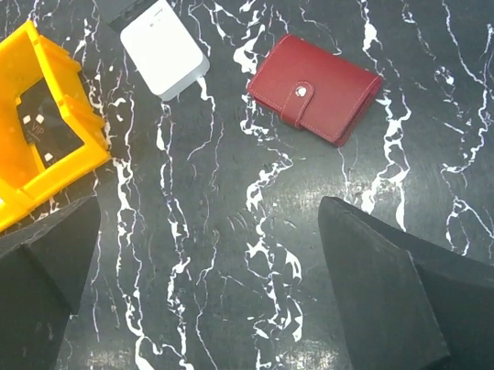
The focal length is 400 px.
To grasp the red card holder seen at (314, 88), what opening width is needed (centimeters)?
10.8 cm
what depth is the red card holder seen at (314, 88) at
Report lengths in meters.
0.370 m
